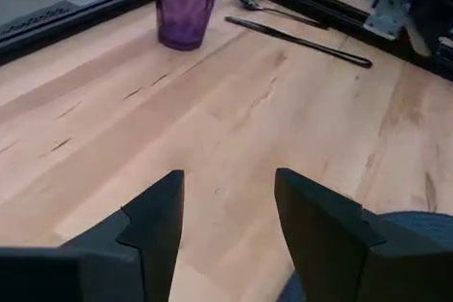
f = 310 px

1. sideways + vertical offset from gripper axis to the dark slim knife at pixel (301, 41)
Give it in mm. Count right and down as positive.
[137, -22]
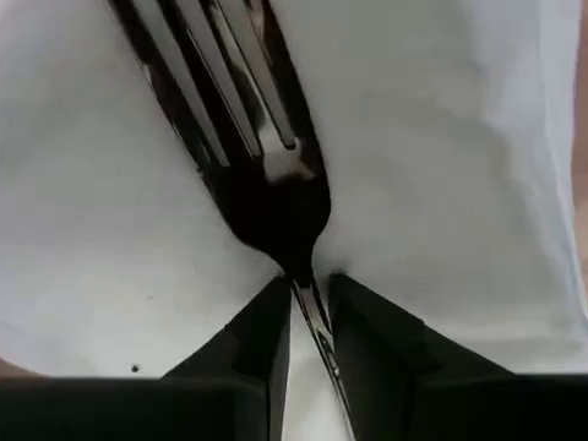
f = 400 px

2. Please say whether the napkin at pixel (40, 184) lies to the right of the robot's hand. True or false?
False.
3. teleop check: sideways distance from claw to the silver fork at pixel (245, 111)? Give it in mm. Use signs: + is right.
-16
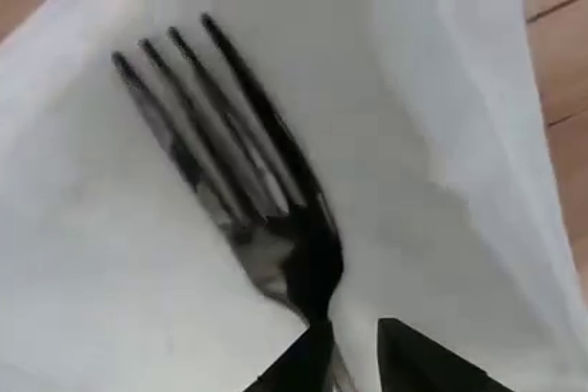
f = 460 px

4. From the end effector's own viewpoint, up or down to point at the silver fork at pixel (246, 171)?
up
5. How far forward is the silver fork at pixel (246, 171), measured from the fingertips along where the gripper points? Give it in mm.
12
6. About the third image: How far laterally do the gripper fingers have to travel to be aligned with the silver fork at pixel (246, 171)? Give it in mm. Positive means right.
-26
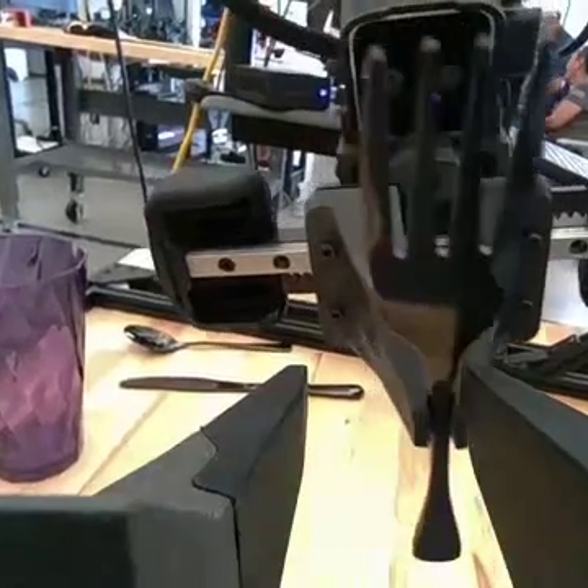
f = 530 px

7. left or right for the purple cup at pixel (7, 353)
left
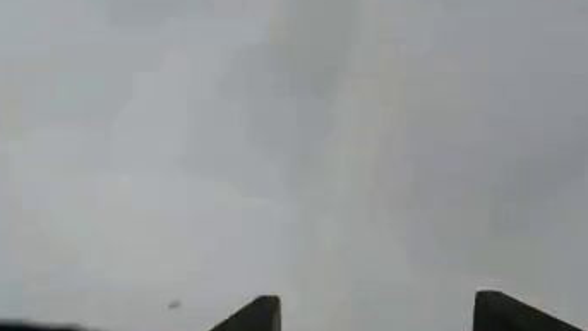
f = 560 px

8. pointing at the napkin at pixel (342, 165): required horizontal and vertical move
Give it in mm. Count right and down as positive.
[-7, -16]
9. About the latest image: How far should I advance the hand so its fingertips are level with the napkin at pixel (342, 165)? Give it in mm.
58
